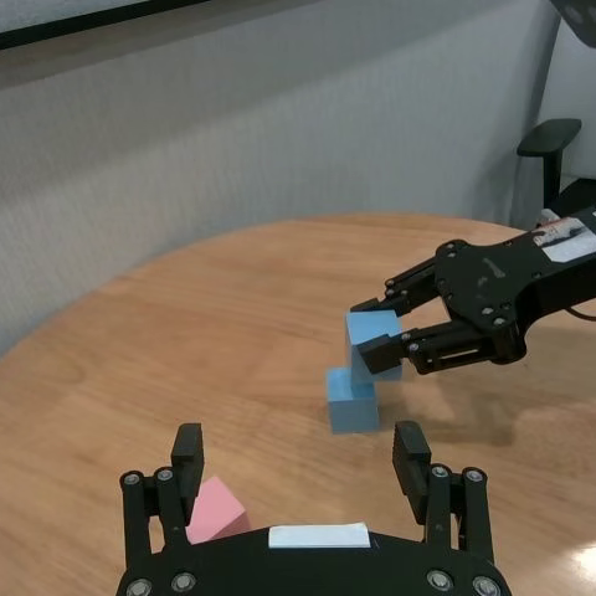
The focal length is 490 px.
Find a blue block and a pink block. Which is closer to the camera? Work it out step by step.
Blue block: pixel (352, 402), depth ≈ 29.9 cm
Pink block: pixel (219, 514), depth ≈ 24.8 cm
Compare the depths: 24.8 < 29.9
Closer: pink block
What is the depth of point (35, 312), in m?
0.50
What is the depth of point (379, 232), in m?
0.52
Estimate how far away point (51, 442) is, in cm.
35.4
